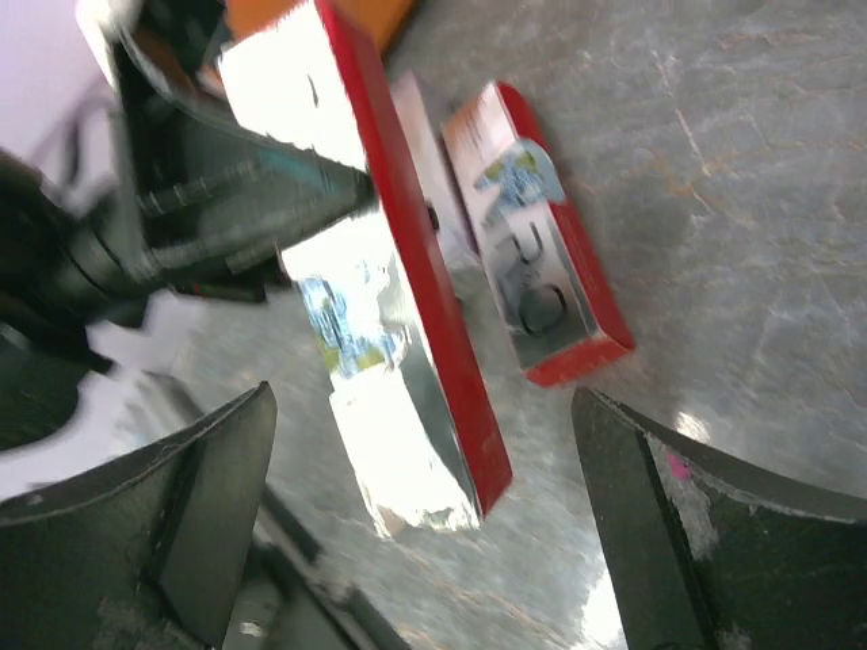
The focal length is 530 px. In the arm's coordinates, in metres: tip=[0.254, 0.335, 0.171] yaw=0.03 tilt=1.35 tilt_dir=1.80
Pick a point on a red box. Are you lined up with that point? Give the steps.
Red box: at (566, 331)
Where the gripper would land if it went straight down: (641, 461)
Offset right in the picture ≈ -0.009 m
Offset up in the picture ≈ 0.057 m
Picture right, in the arm's axes = (cos(yaw), sin(yaw)) = (cos(0.03), sin(0.03)) = (1.000, 0.030)
Picture up, in the arm's axes = (-sin(yaw), cos(yaw)) = (-0.030, 1.000)
Move = offset right * picture right + offset up * picture up = -0.009 * (1.000, 0.030) + 0.057 * (-0.030, 1.000) = (-0.011, 0.057) m
Goal = tip + move = (0.254, 0.335) + (-0.011, 0.057) = (0.243, 0.392) m
Length of the move = sqrt((-0.011)^2 + 0.057^2) = 0.058 m
Lined up (within 0.02 m)? 0.058 >= 0.02, so no
